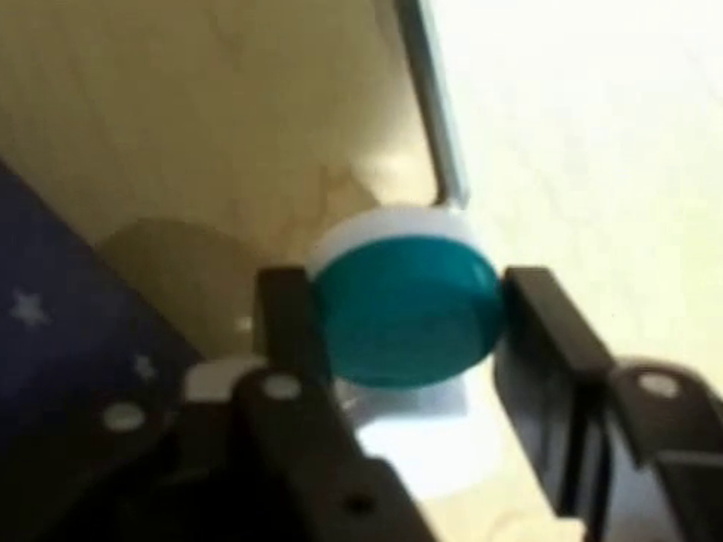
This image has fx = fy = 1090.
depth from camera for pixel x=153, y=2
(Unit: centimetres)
17.6
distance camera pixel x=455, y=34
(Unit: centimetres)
19.1
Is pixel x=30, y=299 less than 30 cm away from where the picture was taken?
yes
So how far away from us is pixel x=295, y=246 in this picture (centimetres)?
20.0
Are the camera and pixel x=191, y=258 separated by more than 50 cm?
no
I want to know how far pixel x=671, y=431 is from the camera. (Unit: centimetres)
12.5
